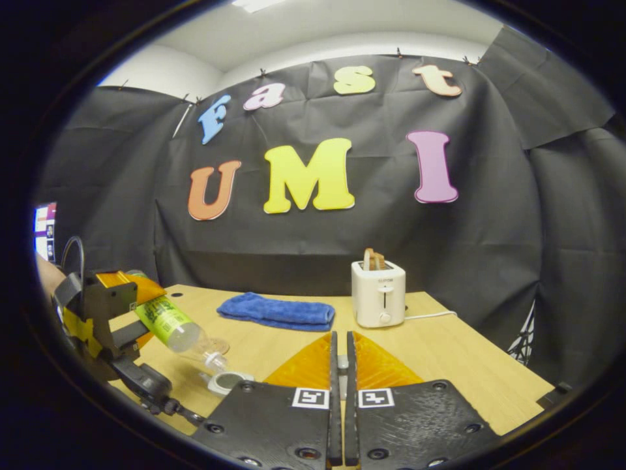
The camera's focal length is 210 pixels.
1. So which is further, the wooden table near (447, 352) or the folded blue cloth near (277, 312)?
The folded blue cloth.
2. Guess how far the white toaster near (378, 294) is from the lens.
Roughly 44.1 centimetres from the viewpoint.
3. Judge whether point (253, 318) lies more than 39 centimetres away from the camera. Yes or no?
yes
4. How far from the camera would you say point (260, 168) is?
I'd estimate 80.5 centimetres.
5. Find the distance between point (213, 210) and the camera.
Approximately 84.9 centimetres.
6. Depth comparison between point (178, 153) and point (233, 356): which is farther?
Looks like point (178, 153).
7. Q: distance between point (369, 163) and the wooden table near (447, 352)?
The distance is about 67.2 centimetres.
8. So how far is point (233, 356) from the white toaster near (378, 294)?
Roughly 36.1 centimetres.
